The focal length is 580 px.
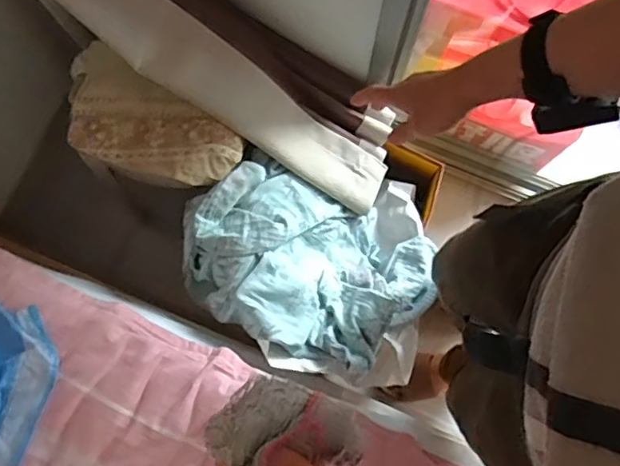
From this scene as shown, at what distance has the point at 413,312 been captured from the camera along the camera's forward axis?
1008 millimetres

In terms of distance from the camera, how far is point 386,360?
103.4cm

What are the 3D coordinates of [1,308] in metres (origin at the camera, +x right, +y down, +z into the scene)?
(-0.458, 0.113, 0.855)

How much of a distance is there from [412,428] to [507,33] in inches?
36.84

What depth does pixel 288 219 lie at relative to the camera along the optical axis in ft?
3.300

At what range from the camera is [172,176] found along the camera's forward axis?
943 mm

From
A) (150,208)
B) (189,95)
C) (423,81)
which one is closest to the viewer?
(423,81)

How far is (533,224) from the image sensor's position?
0.623m

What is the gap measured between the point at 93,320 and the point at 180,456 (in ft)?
0.784

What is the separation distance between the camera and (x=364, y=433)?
2.819 ft

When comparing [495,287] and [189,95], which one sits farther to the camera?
[189,95]

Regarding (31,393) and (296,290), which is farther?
(296,290)

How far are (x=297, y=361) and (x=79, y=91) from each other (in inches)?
23.18

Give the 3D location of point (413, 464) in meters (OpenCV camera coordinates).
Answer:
(0.148, 0.331, 0.851)

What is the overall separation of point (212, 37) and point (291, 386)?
647 millimetres

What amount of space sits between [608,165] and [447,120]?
35.57 inches

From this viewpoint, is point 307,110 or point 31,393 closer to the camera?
point 31,393

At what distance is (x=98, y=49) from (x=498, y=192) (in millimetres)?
937

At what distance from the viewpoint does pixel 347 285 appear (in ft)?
3.357

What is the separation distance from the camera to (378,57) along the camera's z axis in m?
1.002

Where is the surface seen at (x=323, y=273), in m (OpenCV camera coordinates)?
(0.025, 0.073, 1.055)

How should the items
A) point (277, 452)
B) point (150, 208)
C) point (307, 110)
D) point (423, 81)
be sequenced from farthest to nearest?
1. point (150, 208)
2. point (307, 110)
3. point (423, 81)
4. point (277, 452)

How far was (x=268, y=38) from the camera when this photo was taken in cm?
104.6
